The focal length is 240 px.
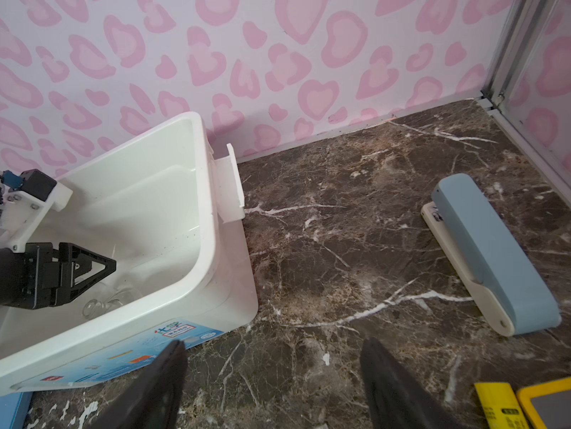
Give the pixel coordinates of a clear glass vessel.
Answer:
(105,302)

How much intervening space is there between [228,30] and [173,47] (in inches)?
3.56

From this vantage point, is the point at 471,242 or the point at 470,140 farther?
the point at 470,140

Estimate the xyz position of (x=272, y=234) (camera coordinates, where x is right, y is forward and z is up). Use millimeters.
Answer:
(-22, 379, -30)

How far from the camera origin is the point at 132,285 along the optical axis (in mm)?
395

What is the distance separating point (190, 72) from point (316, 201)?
292 mm

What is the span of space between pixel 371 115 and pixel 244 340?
1.414 feet

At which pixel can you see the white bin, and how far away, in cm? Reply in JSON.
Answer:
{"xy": [205, 207], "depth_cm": 20.3}

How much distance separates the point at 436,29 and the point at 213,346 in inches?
21.04

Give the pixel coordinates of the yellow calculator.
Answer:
(561,405)

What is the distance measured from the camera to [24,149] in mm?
480

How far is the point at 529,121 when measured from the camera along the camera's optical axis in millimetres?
412

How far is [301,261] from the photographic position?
1.121 ft

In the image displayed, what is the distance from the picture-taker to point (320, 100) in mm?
446

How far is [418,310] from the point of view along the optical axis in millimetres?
275

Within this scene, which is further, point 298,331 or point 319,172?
point 319,172

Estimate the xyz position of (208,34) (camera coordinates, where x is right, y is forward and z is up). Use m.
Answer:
(-0.117, 0.357, 0.254)

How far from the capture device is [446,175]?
354 mm

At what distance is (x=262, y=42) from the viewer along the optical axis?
370mm

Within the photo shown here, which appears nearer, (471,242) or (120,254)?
(471,242)
